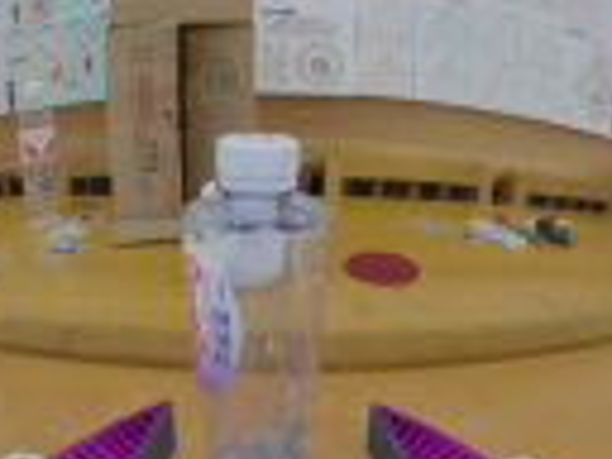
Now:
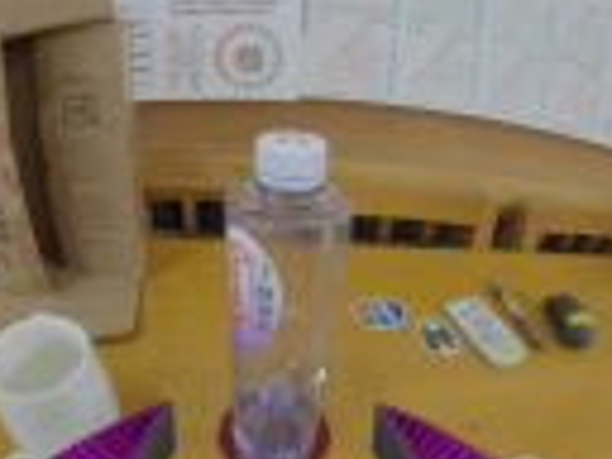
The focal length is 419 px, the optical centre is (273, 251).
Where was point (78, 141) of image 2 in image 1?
[218, 103]
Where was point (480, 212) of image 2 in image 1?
[481, 177]
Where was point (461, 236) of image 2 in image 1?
[469, 195]
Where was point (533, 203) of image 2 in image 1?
[518, 170]
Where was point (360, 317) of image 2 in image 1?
[413, 227]
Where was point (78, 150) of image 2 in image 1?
[216, 110]
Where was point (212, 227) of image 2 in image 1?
hidden
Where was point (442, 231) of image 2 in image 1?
[454, 191]
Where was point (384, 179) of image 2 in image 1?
[412, 154]
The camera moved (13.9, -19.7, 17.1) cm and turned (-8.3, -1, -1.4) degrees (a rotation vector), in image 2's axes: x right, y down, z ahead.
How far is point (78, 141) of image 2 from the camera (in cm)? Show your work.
Same point in image 1: (218, 103)
Lens distortion: too large to triangulate
Depth: about 39.9 cm
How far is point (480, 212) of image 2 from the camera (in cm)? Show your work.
Same point in image 1: (481, 177)
Lens distortion: too large to triangulate
Depth: about 57.4 cm
